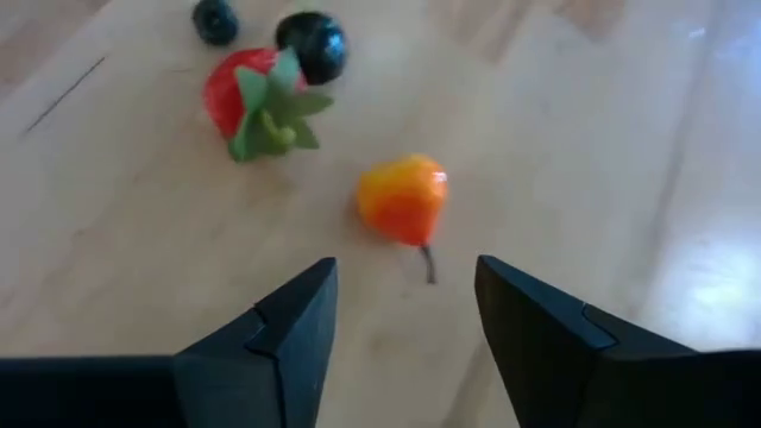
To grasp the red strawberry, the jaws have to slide left.
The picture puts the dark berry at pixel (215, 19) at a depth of 0.131 metres.
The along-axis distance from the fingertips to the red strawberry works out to 0.023 metres.
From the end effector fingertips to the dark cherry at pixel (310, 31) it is 0.087 metres.
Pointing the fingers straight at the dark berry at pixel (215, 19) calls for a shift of 0.066 metres left and 0.071 metres up.
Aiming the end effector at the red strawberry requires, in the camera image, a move up.
